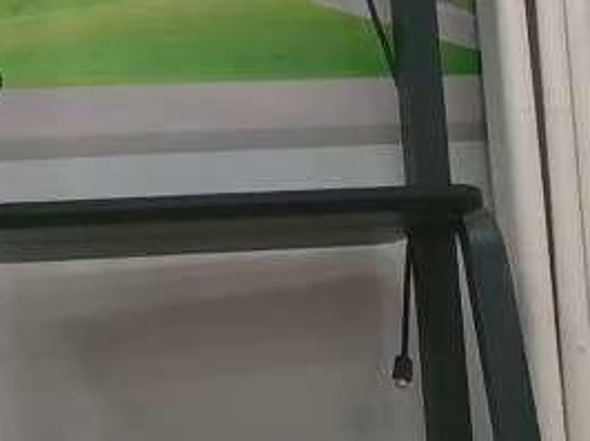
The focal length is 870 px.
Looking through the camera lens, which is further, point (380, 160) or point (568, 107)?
point (380, 160)

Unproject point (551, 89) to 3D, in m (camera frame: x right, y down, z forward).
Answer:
(0.288, -0.146, 1.009)

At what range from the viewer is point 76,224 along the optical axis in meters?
0.742

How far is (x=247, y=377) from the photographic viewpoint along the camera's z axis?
1.039 meters

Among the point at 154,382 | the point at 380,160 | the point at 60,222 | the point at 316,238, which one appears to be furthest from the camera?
the point at 380,160

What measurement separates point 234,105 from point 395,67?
19.9cm

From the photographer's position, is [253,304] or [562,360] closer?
[562,360]

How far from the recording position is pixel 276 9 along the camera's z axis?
1104mm

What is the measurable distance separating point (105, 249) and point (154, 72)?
0.898 feet

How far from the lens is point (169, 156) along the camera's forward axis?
1.055 meters

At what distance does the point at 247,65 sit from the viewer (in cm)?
108.7

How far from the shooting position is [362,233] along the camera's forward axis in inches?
36.73

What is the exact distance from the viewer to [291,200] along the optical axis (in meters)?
0.772

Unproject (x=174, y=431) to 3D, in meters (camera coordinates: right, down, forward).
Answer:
(-0.145, 0.253, 1.014)

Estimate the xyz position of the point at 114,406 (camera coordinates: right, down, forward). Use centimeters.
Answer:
(-21.5, 22.1, 100.4)

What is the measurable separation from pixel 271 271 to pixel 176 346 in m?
0.148

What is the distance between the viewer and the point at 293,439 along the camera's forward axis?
104.0 centimetres

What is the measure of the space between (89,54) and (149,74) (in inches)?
2.93

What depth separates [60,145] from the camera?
1.033 m

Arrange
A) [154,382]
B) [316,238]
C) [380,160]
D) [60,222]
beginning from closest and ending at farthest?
[60,222] < [316,238] < [154,382] < [380,160]

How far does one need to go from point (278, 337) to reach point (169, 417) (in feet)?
0.534

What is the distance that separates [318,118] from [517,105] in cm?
24.0
